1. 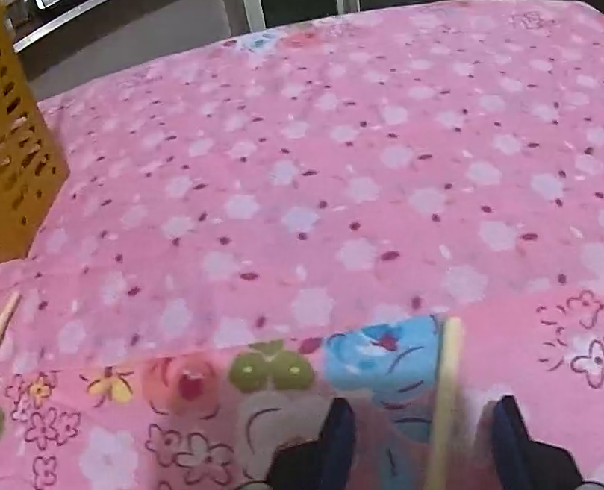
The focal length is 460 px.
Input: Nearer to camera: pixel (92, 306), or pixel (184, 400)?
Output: Pixel (184, 400).
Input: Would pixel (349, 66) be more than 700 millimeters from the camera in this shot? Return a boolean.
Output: False
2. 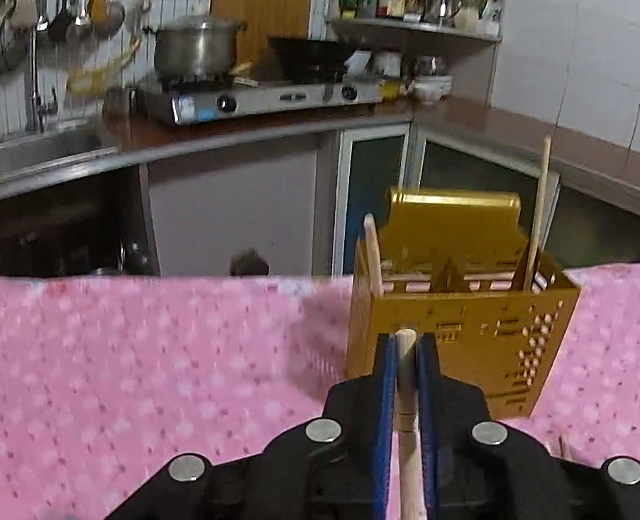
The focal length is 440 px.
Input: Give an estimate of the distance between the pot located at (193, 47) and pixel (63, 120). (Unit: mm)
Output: 514 millimeters.
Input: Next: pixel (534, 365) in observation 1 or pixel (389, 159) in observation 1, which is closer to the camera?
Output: Pixel (534, 365) in observation 1.
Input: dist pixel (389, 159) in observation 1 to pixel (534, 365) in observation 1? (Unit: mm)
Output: 115 millimeters.
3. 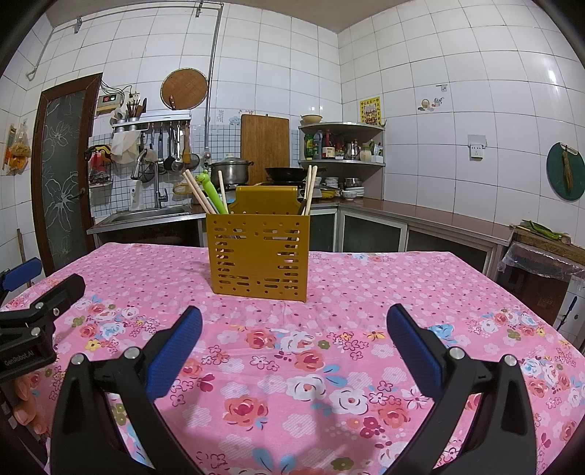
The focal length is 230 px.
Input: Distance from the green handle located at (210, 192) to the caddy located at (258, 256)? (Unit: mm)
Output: 122 millimeters.
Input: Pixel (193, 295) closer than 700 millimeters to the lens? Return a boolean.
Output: True
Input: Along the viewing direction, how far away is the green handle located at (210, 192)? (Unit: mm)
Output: 322 millimeters.
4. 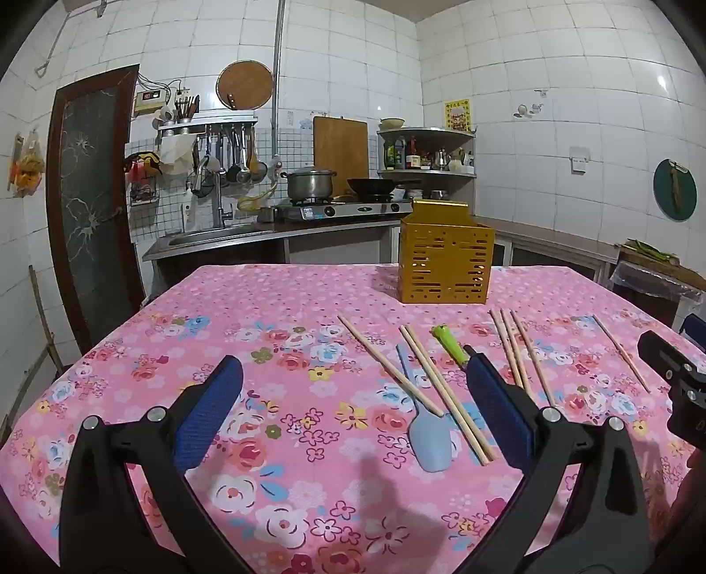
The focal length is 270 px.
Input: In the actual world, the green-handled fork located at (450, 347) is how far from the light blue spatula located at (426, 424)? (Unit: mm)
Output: 129 millimeters.
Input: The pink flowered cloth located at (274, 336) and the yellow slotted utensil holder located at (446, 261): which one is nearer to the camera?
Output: The pink flowered cloth.
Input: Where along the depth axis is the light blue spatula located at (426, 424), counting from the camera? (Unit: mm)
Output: 193 millimeters.
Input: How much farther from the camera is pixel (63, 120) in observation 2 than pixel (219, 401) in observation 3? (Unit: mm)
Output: 1021 millimeters.
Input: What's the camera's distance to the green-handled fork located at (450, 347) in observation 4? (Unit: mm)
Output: 302 millimeters.
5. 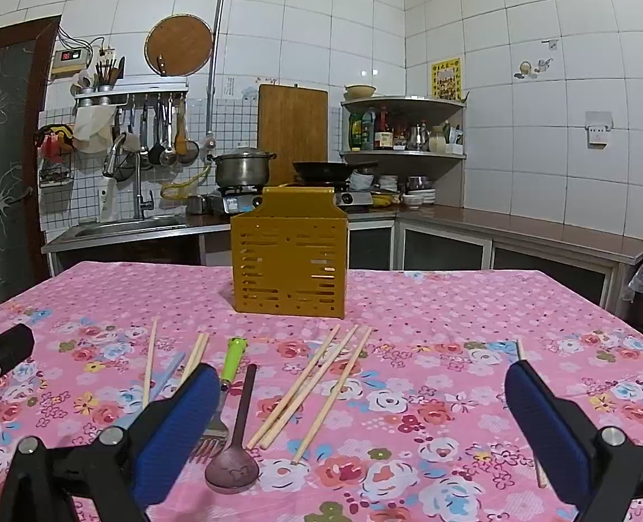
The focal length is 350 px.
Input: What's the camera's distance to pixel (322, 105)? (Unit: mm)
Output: 1916 millimeters.
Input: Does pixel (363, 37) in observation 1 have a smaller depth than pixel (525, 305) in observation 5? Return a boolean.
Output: True
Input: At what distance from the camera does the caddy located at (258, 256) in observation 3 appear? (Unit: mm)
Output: 323 millimeters.
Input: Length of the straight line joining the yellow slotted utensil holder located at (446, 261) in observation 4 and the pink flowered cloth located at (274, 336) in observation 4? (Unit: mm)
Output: 282 millimeters.
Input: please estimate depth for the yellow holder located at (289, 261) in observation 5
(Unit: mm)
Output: 445 millimeters.
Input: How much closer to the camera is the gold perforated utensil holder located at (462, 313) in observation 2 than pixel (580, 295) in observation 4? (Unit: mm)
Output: 180 millimeters.
